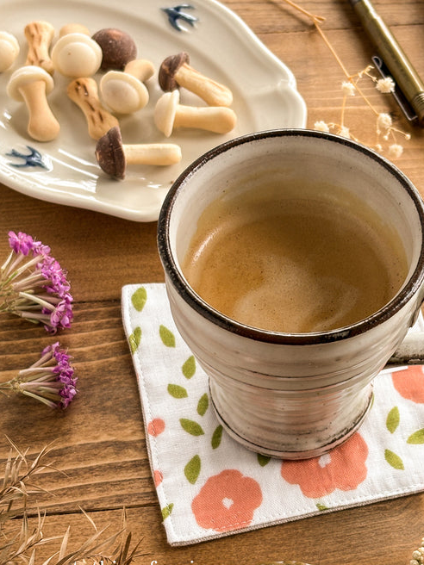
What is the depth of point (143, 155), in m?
0.488
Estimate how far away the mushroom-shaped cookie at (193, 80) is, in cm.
51.6
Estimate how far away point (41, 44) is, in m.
0.518
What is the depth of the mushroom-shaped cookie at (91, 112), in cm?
50.6
